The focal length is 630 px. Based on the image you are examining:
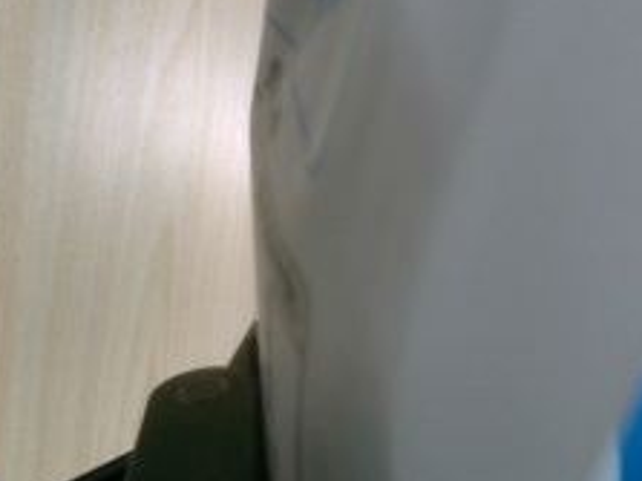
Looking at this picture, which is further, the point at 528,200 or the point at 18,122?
the point at 18,122

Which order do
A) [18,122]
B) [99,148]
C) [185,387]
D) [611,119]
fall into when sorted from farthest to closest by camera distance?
[99,148] > [18,122] > [185,387] > [611,119]

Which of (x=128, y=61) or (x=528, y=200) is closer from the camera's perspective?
(x=528, y=200)

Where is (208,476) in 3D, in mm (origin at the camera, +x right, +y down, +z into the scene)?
(-11, 25, 68)

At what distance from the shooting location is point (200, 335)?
0.264 metres

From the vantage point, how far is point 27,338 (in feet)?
0.595

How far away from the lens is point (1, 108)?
164 mm

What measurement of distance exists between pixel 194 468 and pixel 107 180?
5.78 inches

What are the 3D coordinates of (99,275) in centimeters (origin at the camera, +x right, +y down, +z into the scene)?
(-6.6, 1.0, 20.3)

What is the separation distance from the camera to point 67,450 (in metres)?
0.202

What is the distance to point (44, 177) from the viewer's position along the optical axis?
7.05 inches

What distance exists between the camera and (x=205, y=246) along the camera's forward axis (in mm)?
259

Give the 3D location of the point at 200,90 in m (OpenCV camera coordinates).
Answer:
(-0.043, -0.055, 0.241)

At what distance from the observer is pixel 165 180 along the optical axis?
0.228 metres

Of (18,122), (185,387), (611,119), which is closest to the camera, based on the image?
(611,119)

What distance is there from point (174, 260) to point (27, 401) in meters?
0.071

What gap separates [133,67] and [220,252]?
0.288ft

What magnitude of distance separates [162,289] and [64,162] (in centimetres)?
6.6

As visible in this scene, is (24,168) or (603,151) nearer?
(603,151)

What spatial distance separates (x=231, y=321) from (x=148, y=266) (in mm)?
69

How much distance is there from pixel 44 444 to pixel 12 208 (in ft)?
0.229

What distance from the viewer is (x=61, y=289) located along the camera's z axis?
0.190 meters

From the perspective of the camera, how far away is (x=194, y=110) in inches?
9.39
